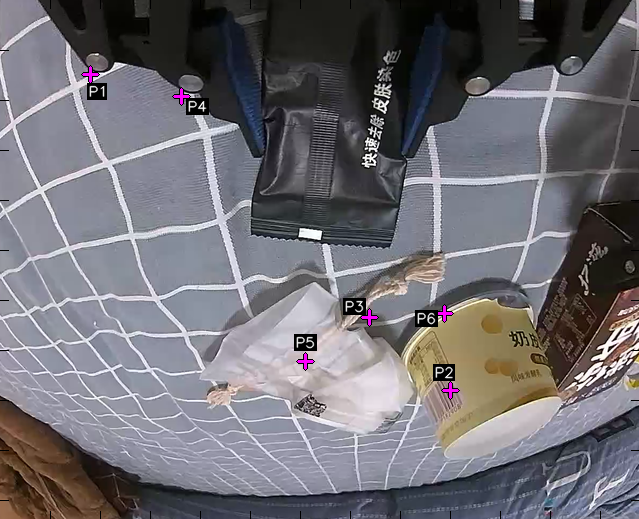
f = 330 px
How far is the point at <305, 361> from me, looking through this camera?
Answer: approximately 15.1 cm
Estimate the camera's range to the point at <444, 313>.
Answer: approximately 15.6 cm
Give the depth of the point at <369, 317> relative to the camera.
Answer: approximately 16.5 cm
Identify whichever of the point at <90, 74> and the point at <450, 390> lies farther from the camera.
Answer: the point at <450, 390>
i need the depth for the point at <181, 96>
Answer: approximately 9.6 cm
